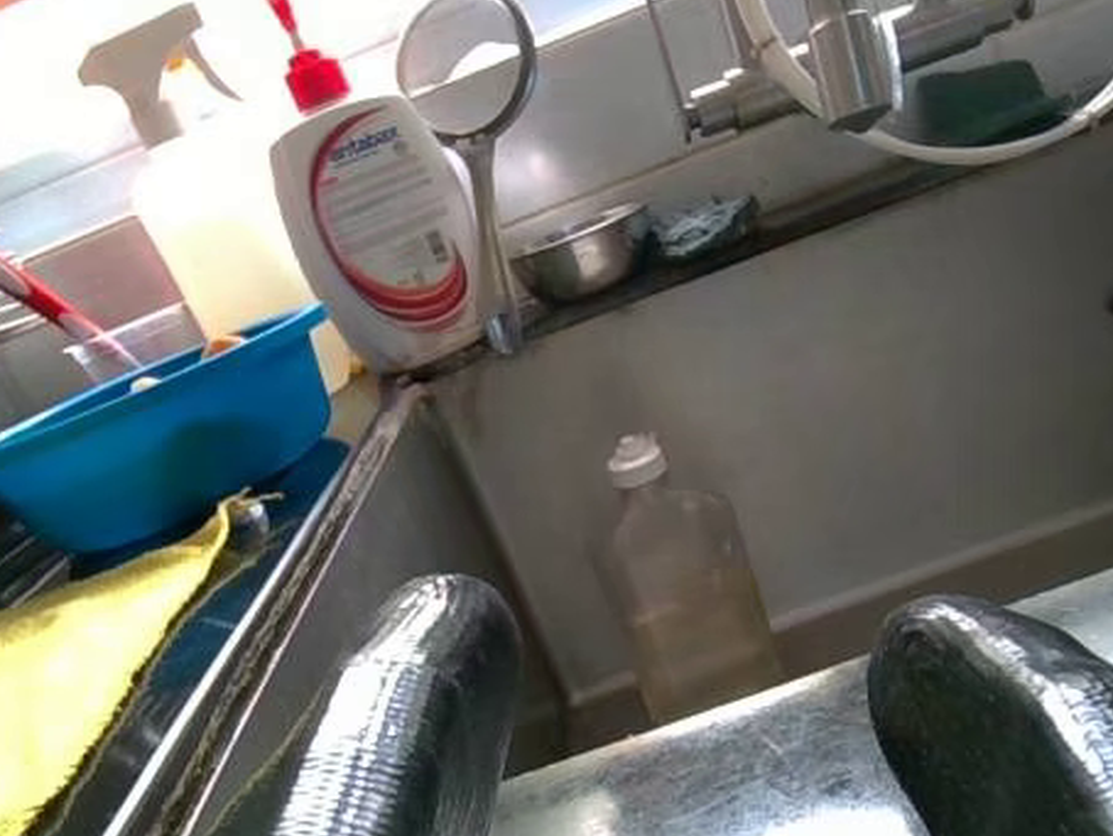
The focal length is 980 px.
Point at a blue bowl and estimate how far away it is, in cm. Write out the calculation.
Pixel: (118, 464)
Edges: (8, 506), (321, 384)
Span in pixels = sqrt((321 - 8)**2 + (506 - 384)**2) = 336 px
Real span ~ 13.4 cm
Distance from the camera = focal length * real span / span in pixels = 980 * 13.4 / 336 = 39.1 cm
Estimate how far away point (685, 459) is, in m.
0.59
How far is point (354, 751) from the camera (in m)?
0.07
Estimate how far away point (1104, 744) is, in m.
0.07
